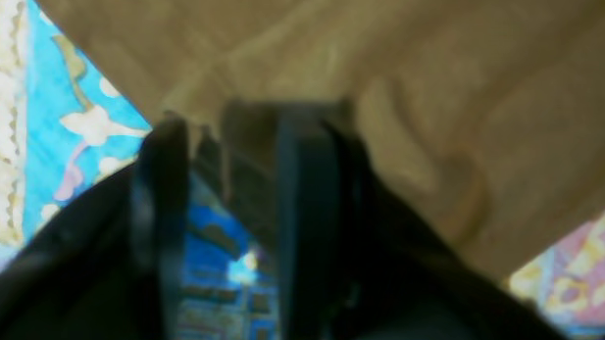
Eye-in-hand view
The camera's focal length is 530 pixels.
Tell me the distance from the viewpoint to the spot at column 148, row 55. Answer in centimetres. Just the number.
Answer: 16.5
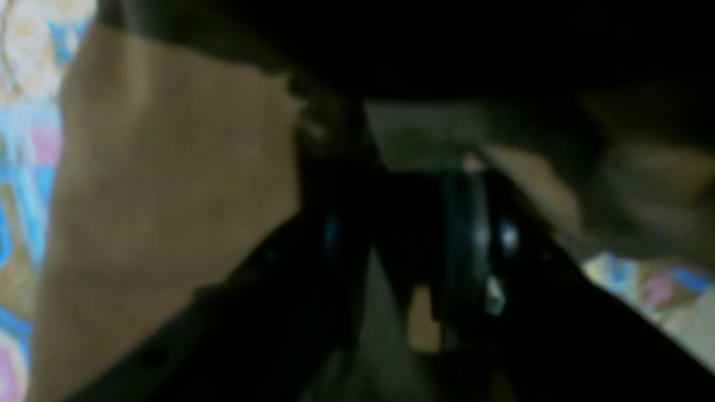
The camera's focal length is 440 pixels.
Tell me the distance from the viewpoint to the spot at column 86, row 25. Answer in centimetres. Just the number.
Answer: 12.5
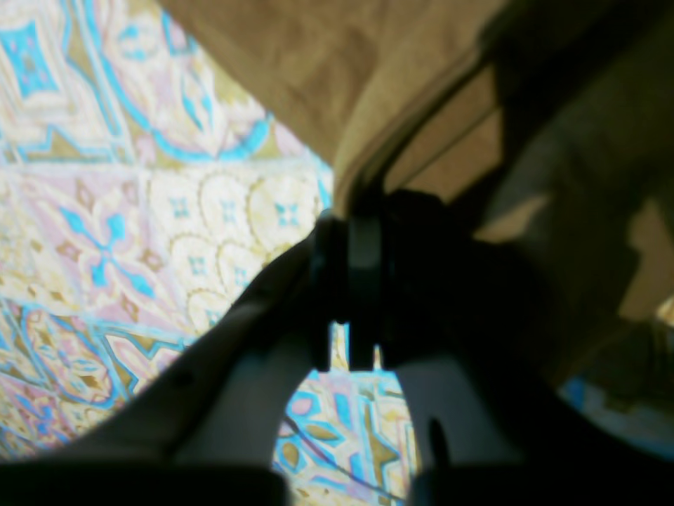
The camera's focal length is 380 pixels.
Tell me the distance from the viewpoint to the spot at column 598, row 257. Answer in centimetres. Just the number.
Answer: 10.0
